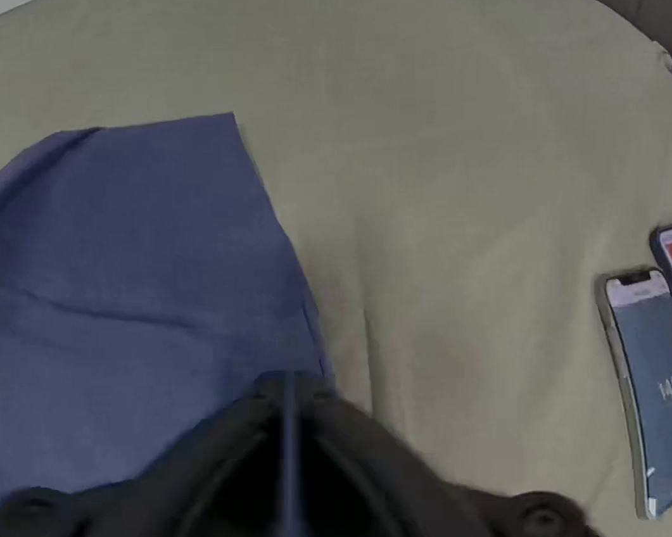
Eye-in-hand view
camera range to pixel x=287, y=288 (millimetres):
164
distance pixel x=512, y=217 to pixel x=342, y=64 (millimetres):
182
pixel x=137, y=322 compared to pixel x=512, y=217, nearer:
pixel x=137, y=322
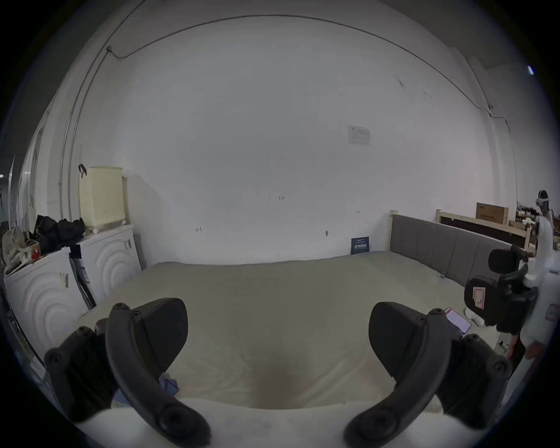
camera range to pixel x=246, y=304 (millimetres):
683
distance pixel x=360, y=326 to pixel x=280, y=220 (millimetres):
867
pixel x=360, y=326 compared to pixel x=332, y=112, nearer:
pixel x=360, y=326
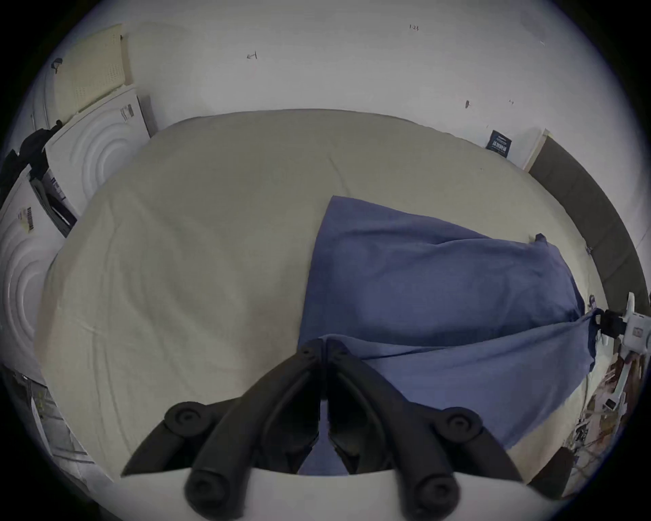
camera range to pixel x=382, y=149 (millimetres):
383
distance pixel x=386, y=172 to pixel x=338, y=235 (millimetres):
197
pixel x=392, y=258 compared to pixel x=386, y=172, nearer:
pixel x=392, y=258
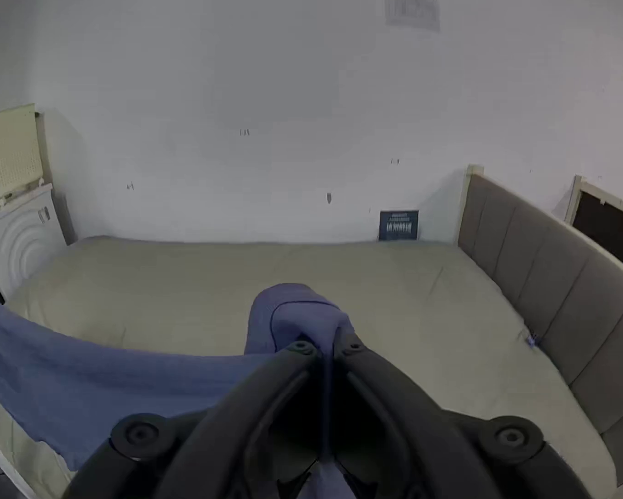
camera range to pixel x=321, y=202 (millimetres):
1072
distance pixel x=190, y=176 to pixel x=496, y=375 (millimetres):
1266
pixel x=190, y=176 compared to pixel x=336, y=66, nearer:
pixel x=336, y=66
